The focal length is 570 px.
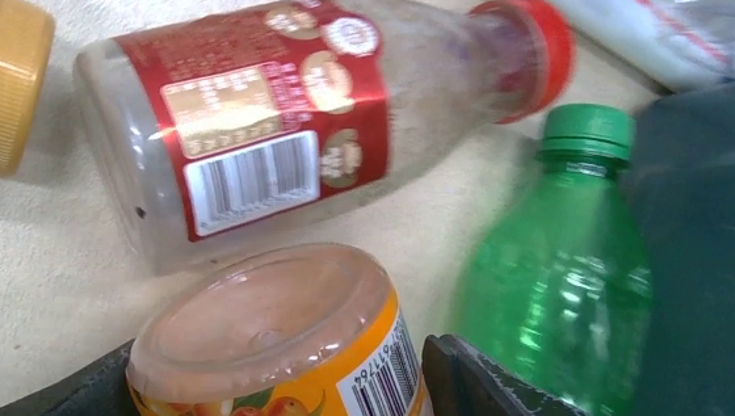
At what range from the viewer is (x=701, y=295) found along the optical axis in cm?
20.2

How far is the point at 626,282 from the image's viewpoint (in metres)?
0.193

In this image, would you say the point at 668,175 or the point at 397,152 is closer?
the point at 397,152

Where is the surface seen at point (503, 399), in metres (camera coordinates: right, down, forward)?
(0.023, 0.033, 0.098)

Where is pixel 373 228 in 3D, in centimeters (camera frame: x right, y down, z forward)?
(0.2, 0.8, 20.3)

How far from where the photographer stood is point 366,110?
138 mm

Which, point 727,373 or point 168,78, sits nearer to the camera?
point 168,78

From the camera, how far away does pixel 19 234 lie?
0.148m

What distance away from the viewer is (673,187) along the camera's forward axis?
0.226 metres

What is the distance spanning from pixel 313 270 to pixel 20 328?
0.284ft

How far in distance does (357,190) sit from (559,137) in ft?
0.329

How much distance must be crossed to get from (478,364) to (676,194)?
0.481ft

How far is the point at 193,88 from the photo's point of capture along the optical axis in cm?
12.0

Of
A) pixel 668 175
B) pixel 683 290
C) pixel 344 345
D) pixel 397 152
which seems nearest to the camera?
pixel 344 345

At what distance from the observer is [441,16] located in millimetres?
169

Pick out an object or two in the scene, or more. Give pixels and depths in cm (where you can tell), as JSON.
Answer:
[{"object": "red-labelled clear bottle", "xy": [289, 156]}, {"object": "green bottle", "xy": [551, 288], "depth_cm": 19.1}]

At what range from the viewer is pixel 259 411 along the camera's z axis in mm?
99

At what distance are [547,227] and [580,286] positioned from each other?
0.023 metres
